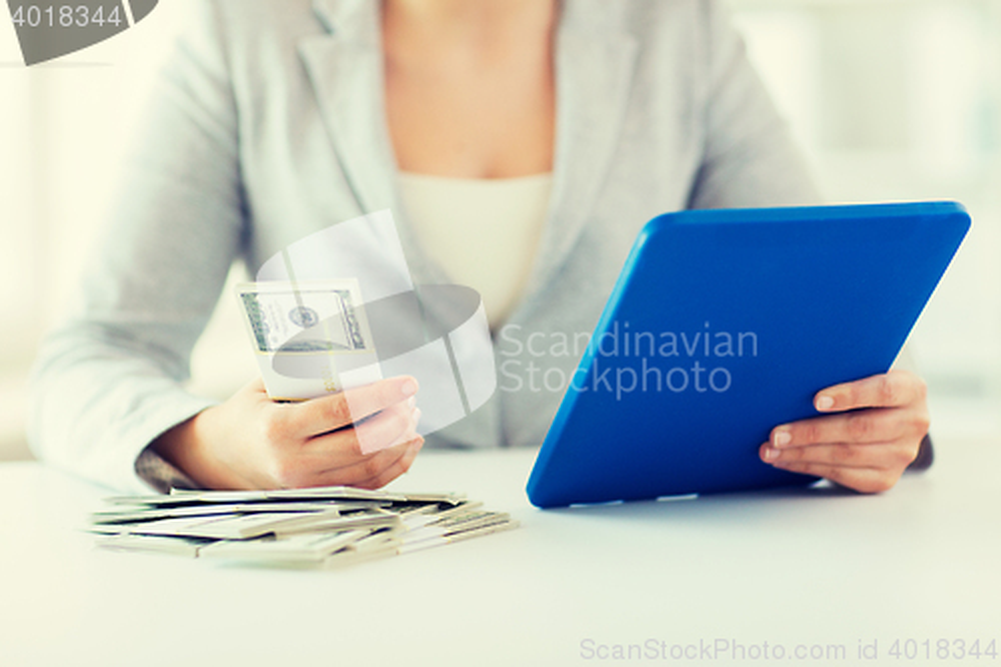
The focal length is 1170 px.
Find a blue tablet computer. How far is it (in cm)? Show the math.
Position in the image: (737, 343)
Edges: (529, 483), (949, 203)
Size in pixels = √((949 - 529)² + (483 - 203)²) = 505 px
Actual size ≈ 26.0 cm
Distance = focal length × actual size / size in pixels = 1170 × 26.0 / 505 = 60.2 cm
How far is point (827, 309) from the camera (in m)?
0.60
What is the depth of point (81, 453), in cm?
77.3
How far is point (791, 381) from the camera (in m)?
0.64
